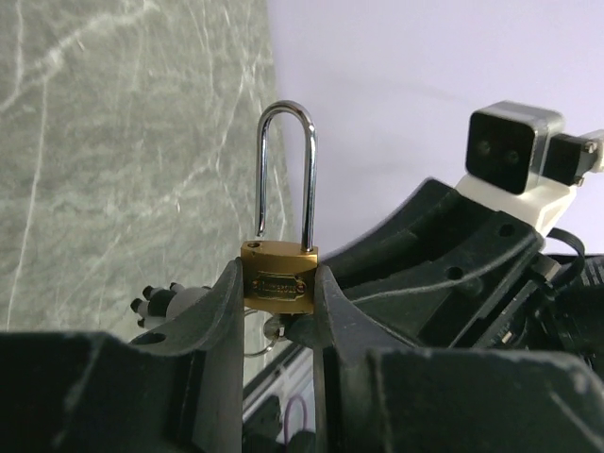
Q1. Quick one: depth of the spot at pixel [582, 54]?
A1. roughly 0.474 meters

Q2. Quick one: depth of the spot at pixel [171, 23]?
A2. roughly 0.436 meters

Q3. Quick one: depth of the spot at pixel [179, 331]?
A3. roughly 0.080 meters

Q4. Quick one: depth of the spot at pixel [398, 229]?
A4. roughly 0.197 meters

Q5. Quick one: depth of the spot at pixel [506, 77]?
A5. roughly 0.518 meters

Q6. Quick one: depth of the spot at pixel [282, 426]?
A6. roughly 0.622 meters

